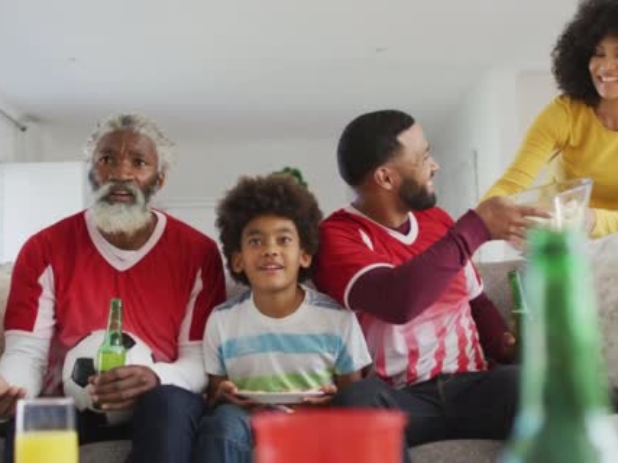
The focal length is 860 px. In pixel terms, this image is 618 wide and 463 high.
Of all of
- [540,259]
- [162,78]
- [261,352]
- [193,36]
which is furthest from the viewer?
[162,78]

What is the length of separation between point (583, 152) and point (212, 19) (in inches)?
150

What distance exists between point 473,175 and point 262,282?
645cm

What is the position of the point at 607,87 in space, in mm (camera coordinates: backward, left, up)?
(-2414, -824, 398)

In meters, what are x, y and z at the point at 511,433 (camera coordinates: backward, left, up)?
(-1.63, -0.38, -0.38)

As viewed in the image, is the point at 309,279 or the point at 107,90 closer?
the point at 309,279

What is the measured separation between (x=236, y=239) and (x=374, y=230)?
0.32 metres

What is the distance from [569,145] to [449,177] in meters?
7.42

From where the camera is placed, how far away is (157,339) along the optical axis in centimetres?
189

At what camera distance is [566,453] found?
398mm

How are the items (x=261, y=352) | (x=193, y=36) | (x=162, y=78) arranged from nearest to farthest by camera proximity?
(x=261, y=352)
(x=193, y=36)
(x=162, y=78)

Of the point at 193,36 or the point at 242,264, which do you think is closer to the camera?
the point at 242,264

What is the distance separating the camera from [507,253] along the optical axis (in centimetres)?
710

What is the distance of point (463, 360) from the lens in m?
1.87

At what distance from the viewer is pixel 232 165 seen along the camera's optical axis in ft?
33.4

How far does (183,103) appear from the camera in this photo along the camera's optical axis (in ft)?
26.6

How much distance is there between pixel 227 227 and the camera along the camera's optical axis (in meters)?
1.99

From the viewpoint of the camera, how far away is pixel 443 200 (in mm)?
10317

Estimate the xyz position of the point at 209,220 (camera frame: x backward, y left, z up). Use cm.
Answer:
(-1008, 117, 13)

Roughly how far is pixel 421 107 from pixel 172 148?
658 centimetres

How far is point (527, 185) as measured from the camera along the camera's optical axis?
8.18 ft

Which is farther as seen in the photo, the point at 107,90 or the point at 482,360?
the point at 107,90

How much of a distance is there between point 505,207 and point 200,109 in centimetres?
712
